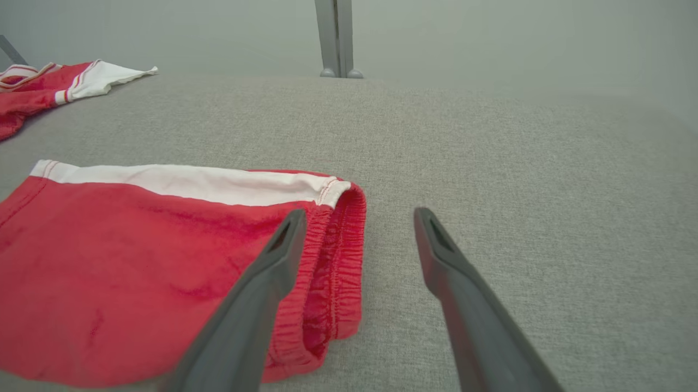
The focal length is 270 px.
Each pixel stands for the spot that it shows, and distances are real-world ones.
The estimated distance from the point at x=569, y=104 to the point at x=48, y=136 is 64 centimetres.
Seen from the camera, the point at x=66, y=19 lies at a depth of 66 centimetres.
Measured from the camera, the farther of the point at x=638, y=196 and the point at x=210, y=123 is the point at x=210, y=123.
Checking the point at x=48, y=136 against the point at x=85, y=226, the farther from the camera turns out to be the point at x=48, y=136.
Comparing how far the point at x=569, y=104 and the point at x=236, y=225 are from the camera, the farther is the point at x=569, y=104.
